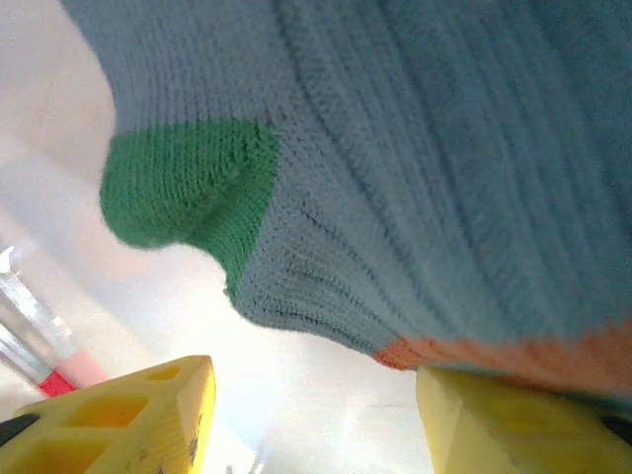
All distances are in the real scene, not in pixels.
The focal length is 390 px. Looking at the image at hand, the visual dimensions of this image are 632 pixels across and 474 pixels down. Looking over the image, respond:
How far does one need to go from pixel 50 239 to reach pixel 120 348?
89mm

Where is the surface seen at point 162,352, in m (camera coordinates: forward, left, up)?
(0.196, 0.077, -0.058)

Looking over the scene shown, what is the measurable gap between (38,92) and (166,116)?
0.207 ft

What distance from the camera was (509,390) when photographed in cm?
7.2

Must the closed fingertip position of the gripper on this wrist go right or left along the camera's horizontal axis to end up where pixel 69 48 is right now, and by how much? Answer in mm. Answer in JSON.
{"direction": "left", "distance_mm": 56}

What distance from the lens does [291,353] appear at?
4.82 inches

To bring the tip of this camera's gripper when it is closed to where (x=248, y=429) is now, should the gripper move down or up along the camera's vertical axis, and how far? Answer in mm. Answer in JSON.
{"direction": "down", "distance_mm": 68}

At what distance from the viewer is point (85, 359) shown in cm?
32.8

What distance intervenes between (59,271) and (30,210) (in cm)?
4.7

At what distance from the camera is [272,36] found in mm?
56

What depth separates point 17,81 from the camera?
4.10 inches

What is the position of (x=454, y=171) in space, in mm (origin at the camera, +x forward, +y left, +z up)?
(54, -20, 9)

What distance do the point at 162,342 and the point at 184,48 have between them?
0.514 feet

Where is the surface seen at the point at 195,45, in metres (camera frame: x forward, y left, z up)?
(0.062, 0.019, 0.031)

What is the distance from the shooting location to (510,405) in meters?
0.068

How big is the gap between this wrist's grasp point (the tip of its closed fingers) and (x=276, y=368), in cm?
4.7

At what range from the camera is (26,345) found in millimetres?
393

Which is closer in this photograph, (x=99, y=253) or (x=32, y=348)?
(x=99, y=253)

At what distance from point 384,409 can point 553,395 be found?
0.054 m

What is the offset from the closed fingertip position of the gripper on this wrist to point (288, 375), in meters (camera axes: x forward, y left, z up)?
(0.041, 0.010, -0.015)

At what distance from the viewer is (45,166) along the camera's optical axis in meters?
0.129

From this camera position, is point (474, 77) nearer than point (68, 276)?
Yes

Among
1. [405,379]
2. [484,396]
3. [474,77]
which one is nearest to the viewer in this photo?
[474,77]

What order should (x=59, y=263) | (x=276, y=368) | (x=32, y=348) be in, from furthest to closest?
(x=32, y=348)
(x=59, y=263)
(x=276, y=368)

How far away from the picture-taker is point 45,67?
0.094 meters

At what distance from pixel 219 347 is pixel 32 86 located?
10.4cm

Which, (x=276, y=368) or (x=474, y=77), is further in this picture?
(x=276, y=368)
